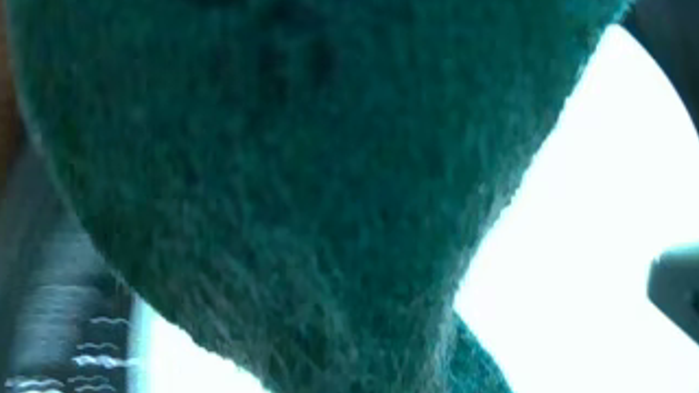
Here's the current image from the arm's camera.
### How much depth separates the spot at (27, 186) from the spot at (560, 348)? (Unit: millimetres) Reply in plain English.
Estimated 74 mm.

### the depth at the spot at (492, 306)? (Unit: millimetres) Reply in plain English.
224 mm or so.

### Guess how far the spot at (667, 391) is from the lens. (Unit: millimetres) Reply in plain English.
I'd estimate 260 mm.

### Between the spot at (623, 112) and the spot at (55, 361), which is nearer the lens? Reply in plain English.
The spot at (55, 361) is in front.

